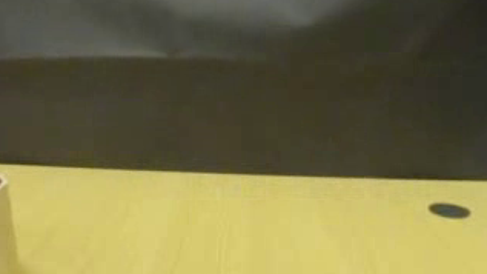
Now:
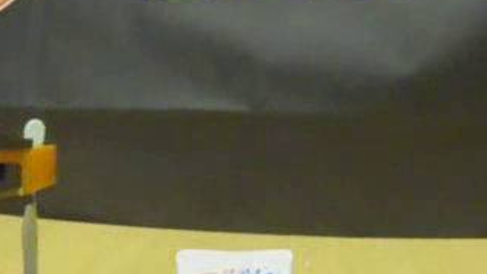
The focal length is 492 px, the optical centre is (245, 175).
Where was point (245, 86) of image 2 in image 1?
[162, 38]
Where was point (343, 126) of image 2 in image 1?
[247, 73]
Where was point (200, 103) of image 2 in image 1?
[123, 53]
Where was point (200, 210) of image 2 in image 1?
[121, 149]
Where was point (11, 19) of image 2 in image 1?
out of view
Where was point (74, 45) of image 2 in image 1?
[15, 4]
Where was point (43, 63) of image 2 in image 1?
out of view
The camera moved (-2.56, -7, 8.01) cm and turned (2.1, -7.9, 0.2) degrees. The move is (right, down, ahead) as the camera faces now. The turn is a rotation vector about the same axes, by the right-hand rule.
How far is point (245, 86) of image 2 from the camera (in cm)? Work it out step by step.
In image 1: (162, 38)
Lens distortion: too large to triangulate
Depth ≈ 60.5 cm
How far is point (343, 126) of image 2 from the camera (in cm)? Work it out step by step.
In image 1: (247, 73)
Lens distortion: too large to triangulate
Depth ≈ 59.8 cm
